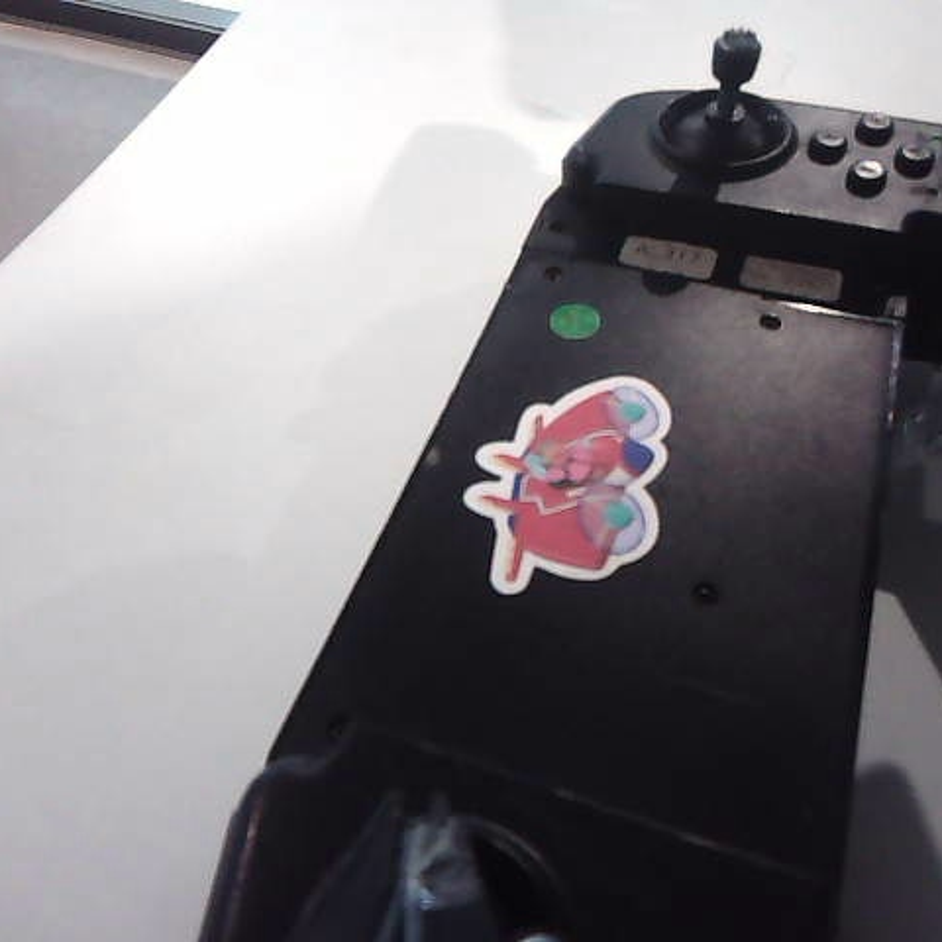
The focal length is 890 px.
- What is the projected distance from the fingertips to the red sticker along the approach direction (m)?
- Something like 0.064 metres.
- left/right + up/down from the tool axis to the red sticker
[m]
- Slide 0.021 metres right and 0.000 metres up.
